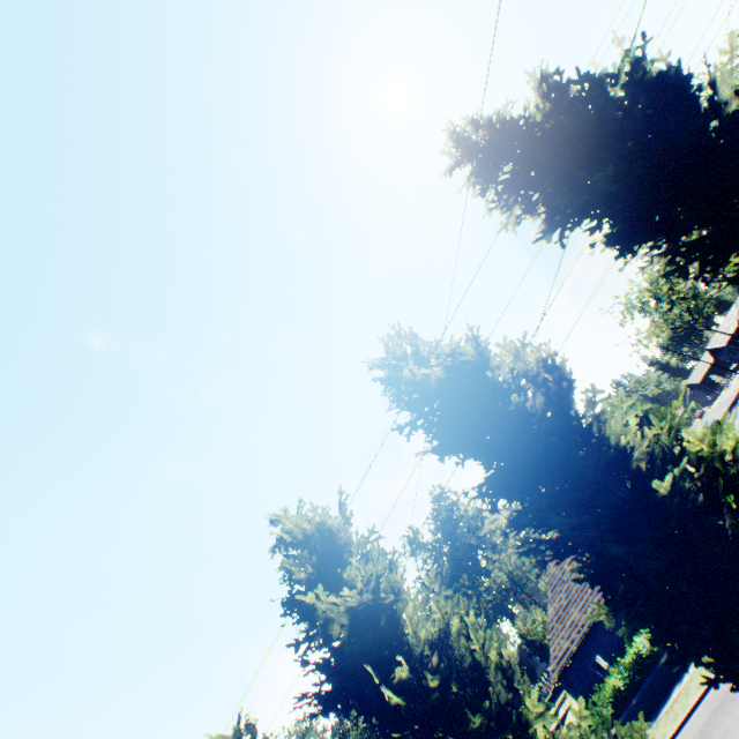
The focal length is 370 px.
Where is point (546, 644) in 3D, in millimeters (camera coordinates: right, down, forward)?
(21901, 34028, 45656)

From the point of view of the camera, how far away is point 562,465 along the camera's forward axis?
6270 millimetres

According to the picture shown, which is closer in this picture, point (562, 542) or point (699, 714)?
point (562, 542)

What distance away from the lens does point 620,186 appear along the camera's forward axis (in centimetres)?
654

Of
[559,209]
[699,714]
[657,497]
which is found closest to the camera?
[657,497]

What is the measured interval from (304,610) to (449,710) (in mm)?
3222

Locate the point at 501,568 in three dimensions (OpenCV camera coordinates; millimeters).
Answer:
(23862, 35949, 66688)

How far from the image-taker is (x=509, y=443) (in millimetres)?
6680

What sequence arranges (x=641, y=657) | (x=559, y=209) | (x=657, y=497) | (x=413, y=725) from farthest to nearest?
1. (x=641, y=657)
2. (x=559, y=209)
3. (x=413, y=725)
4. (x=657, y=497)

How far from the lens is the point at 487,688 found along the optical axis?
23.6ft

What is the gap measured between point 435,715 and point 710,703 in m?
15.0

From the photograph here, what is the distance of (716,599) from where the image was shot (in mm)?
4887

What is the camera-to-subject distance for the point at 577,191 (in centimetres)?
784

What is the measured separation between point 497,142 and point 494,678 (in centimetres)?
1119

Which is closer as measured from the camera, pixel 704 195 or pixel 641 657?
pixel 704 195

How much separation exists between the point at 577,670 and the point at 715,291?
25.2m

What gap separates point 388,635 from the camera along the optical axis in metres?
7.97

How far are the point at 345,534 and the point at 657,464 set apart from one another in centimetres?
680

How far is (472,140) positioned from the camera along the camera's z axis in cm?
930

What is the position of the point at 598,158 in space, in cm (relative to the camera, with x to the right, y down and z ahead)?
(428, -393, 690)

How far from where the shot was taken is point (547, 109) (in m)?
7.26

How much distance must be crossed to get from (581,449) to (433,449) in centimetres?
276

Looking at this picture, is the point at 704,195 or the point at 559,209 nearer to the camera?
the point at 704,195
